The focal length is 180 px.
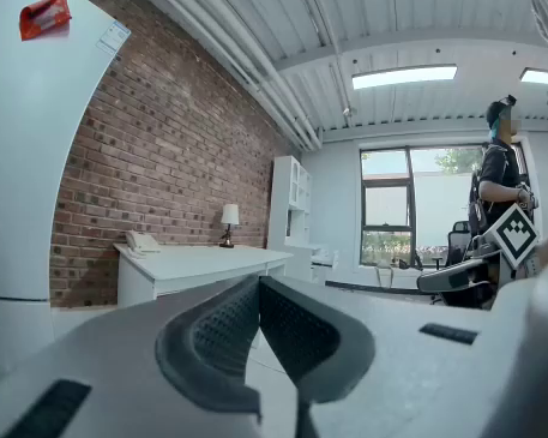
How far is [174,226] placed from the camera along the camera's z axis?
1.20 meters

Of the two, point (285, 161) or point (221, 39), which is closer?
point (221, 39)

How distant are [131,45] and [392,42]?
88.36 inches

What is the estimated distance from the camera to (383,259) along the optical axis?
120.02 inches

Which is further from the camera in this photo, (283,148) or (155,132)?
(283,148)

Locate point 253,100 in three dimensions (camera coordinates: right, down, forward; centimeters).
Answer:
(-23.4, -148.4, 196.3)

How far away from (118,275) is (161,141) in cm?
91.7

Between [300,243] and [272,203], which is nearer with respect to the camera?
[272,203]

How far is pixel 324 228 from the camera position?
325.3cm

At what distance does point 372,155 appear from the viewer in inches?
128.64

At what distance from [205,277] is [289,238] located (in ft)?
5.67

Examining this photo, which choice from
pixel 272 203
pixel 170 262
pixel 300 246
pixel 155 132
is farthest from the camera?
pixel 272 203

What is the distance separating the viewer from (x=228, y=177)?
1.68 meters

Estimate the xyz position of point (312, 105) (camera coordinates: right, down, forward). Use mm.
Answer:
(656, -1803, 2549)

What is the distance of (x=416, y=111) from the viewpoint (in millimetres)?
2351

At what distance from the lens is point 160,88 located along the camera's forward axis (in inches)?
36.25

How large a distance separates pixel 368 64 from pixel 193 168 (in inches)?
91.43

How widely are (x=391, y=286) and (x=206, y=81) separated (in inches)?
147.53

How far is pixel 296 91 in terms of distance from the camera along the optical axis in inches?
87.14

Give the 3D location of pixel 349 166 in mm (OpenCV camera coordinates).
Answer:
(1425, -949, 3195)

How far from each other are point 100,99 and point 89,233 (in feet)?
2.51

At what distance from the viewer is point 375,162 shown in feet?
10.62

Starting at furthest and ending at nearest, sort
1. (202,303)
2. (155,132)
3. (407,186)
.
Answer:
(407,186)
(155,132)
(202,303)
